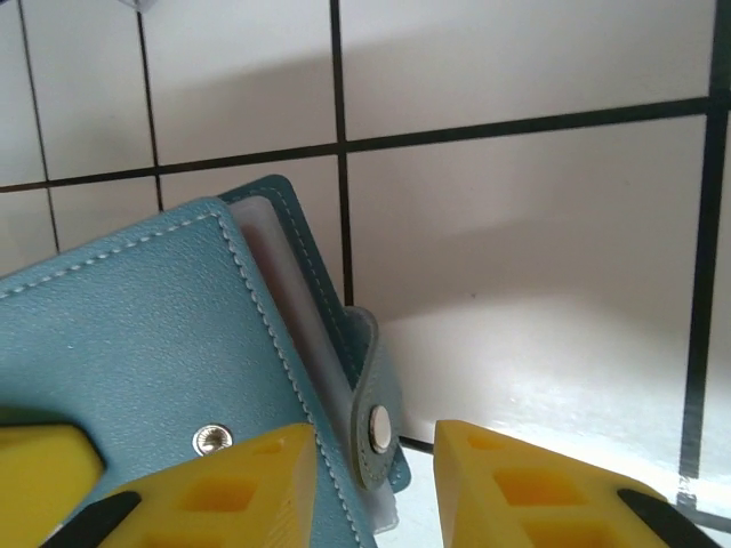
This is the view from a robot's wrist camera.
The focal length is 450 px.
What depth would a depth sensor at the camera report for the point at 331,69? Somewhere near 14.6 centimetres.
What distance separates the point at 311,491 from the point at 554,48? The distance is about 11.8 centimetres.
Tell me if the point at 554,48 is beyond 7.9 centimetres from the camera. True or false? True.
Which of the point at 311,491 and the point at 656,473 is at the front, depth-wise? It's the point at 311,491.
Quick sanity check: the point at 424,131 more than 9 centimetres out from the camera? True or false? True.
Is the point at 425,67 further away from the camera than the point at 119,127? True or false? False.
